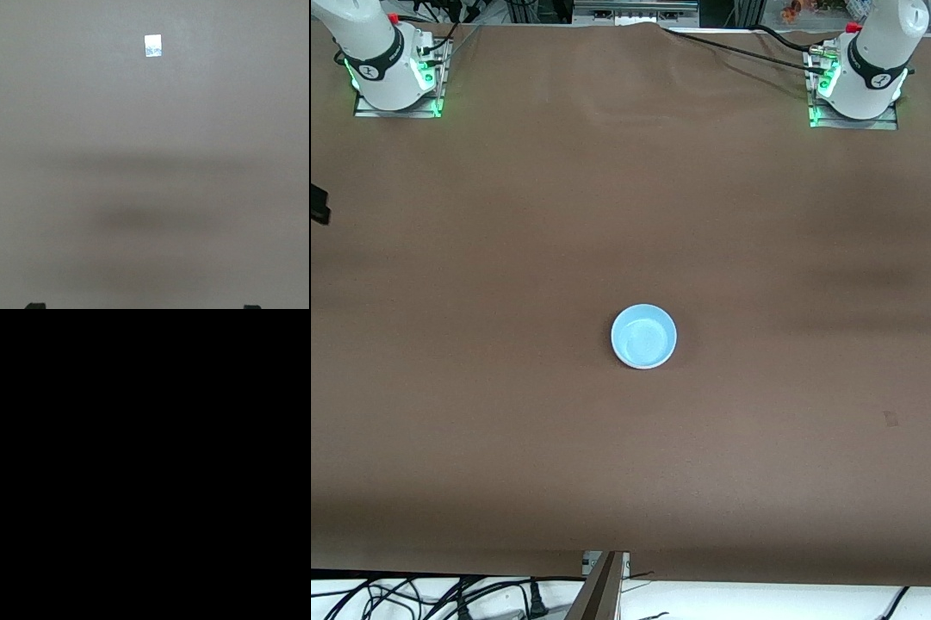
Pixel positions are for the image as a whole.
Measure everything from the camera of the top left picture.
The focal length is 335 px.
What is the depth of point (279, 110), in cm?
53.1
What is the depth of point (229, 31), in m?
0.497
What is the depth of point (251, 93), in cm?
52.2
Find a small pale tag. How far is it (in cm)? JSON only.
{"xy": [154, 46], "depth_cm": 50.2}
